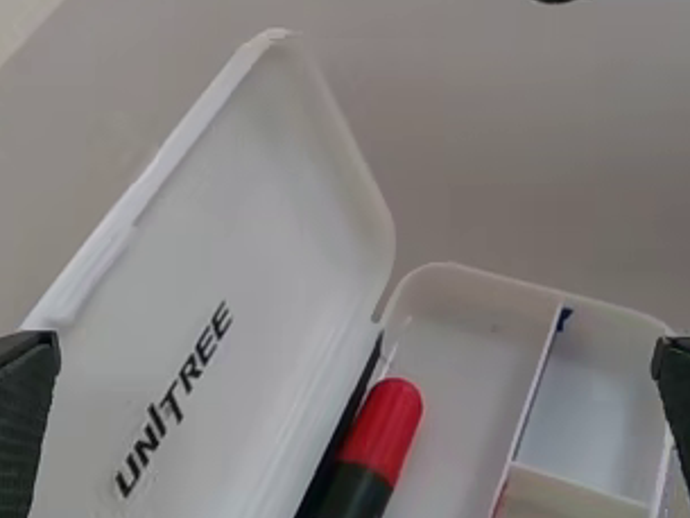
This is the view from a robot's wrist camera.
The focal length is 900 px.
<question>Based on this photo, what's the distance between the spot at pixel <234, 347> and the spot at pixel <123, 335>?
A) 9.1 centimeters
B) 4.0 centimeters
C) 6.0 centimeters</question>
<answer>B)</answer>
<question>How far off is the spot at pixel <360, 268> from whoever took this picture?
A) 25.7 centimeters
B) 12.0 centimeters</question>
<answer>A)</answer>
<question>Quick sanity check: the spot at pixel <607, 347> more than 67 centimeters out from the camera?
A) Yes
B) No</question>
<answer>B)</answer>
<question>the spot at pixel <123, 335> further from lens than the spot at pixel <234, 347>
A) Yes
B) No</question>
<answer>B)</answer>
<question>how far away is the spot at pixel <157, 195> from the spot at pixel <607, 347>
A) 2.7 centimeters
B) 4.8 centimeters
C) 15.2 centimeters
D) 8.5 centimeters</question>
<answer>C)</answer>
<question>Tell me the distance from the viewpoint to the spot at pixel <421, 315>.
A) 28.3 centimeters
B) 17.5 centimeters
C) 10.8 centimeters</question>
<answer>A)</answer>
